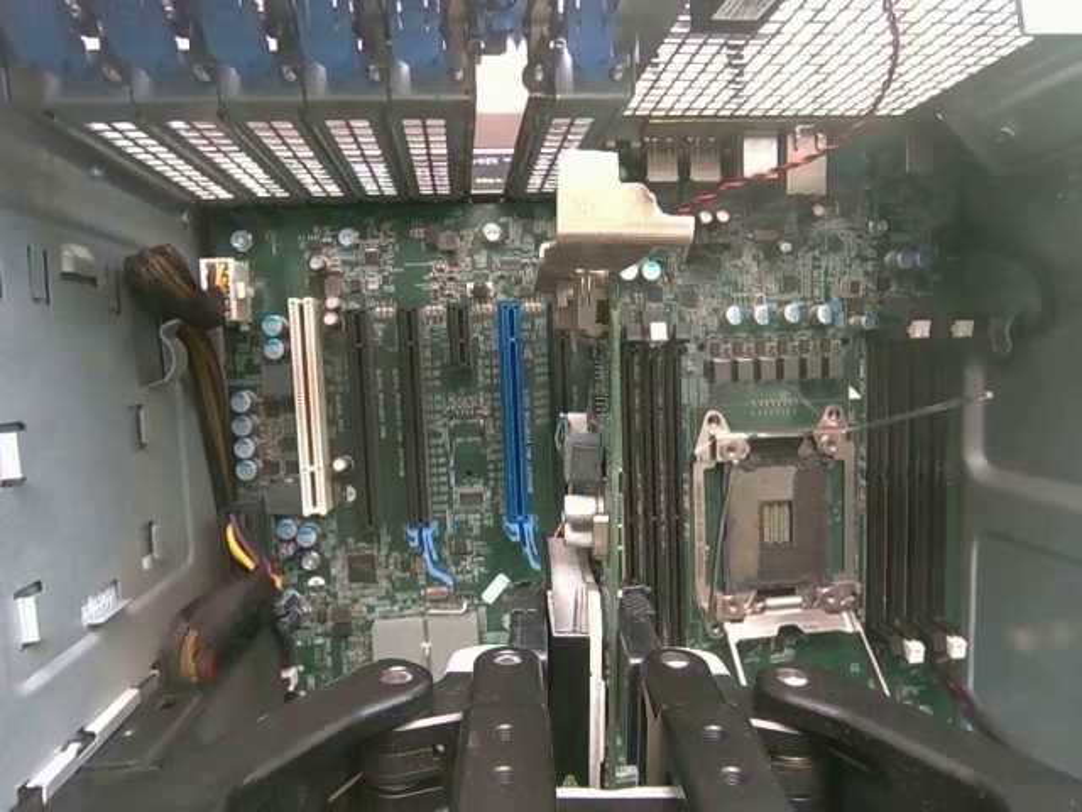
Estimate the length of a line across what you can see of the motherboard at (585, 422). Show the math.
Actual span ≈ 31.5 cm
Endpoints: (233, 409), (953, 437)
Apparent span = √((953 − 233)² + (437 − 409)²) = 721 px
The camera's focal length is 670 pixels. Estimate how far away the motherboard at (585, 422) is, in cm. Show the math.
Distance from the camera = focal length × actual span ÷ apparent span = 670 × 31.5 ÷ 721 = 29.3 cm
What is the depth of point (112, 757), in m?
0.168
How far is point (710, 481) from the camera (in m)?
0.294
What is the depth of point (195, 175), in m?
0.219
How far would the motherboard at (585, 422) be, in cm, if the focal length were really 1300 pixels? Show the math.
Distance from the camera = focal length × actual span ÷ apparent span = 1300 × 31.5 ÷ 721 = 56.8 cm
